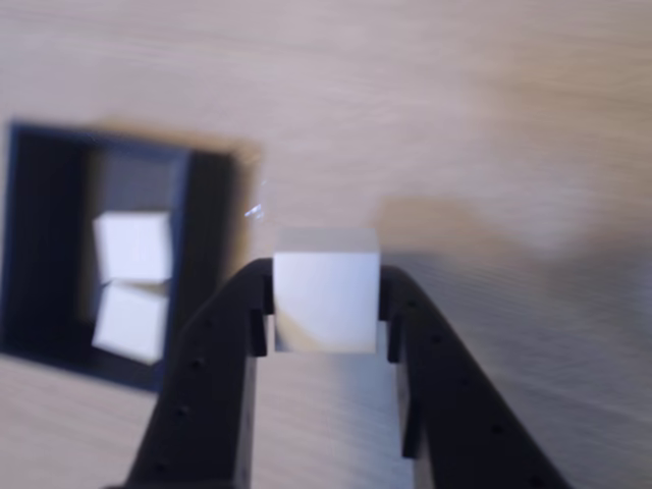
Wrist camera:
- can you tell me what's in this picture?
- a gripper with black fingers holds a white cube over a pale wooden surface, with a dark open box holding two more white blocks on the left.
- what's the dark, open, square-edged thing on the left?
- a black box
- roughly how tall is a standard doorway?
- a standard doorway is about two meters tall.
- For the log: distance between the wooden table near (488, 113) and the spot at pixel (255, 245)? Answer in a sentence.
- The Euclidean distance from the wooden table near (488, 113) to the spot at pixel (255, 245) measures 137 mm.
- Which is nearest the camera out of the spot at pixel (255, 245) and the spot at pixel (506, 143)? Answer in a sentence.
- Comparing how far the spot at pixel (255, 245) and the spot at pixel (506, 143) are from the camera, the nearer is the spot at pixel (506, 143).
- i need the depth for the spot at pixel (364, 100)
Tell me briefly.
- The depth of the spot at pixel (364, 100) is 183 mm.
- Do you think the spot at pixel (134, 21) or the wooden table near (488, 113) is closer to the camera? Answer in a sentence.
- The nearer to the camera, of the spot at pixel (134, 21) and the wooden table near (488, 113), is the wooden table near (488, 113).
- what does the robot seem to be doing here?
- it seems to be moving blocks into or out of a box.
